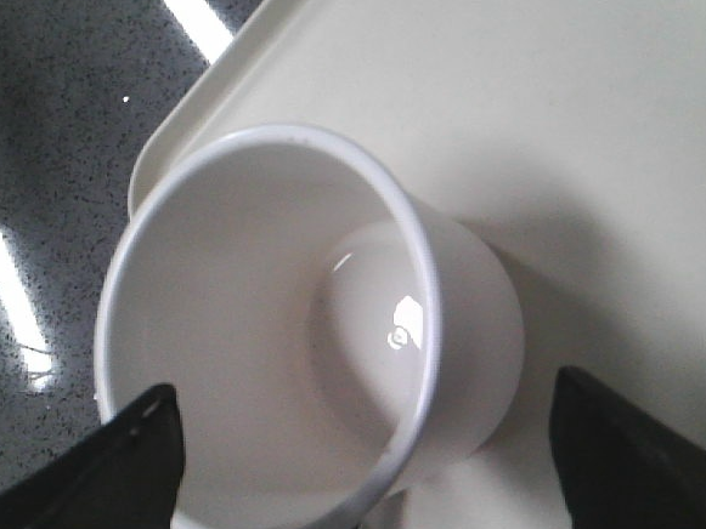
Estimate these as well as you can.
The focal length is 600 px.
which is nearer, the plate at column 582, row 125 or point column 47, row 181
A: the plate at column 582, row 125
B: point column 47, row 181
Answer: A
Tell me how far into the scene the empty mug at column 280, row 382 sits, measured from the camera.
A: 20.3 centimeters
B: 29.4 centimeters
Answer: A
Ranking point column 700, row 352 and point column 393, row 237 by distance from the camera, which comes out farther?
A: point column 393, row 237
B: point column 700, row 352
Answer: A
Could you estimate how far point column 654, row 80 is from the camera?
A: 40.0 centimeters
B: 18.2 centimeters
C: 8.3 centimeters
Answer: B
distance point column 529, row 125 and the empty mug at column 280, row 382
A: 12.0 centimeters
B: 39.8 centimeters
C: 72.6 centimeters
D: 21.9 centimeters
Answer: A
